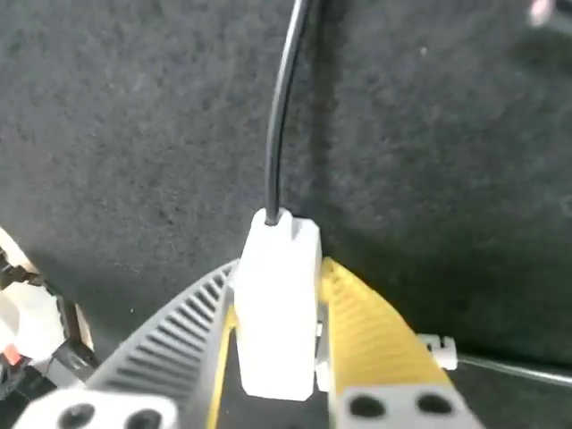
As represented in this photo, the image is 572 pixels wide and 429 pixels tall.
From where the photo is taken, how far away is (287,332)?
4.27 inches

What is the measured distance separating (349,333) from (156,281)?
0.10 metres

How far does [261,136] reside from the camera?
0.354ft

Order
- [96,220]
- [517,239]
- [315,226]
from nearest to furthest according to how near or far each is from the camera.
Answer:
[517,239] < [315,226] < [96,220]

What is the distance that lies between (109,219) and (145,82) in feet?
0.22

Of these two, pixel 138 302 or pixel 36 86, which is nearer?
pixel 36 86

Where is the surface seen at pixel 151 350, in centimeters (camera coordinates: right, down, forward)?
(-2.7, 3.1, 8.8)

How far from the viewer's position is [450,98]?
82 millimetres

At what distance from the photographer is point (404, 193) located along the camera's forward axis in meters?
0.10

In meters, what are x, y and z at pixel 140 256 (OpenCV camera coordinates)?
(-0.055, 0.019, 0.166)

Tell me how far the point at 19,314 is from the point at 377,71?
219 millimetres

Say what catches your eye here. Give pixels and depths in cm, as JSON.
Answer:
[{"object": "white plug", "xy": [278, 331], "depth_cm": 10.9}]

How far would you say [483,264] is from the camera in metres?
0.10

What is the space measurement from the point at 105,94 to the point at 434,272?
0.11m

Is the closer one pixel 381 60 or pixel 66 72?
pixel 381 60

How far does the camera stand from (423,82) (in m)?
0.08

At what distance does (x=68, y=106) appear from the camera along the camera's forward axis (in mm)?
133

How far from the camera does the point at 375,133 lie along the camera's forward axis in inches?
3.67
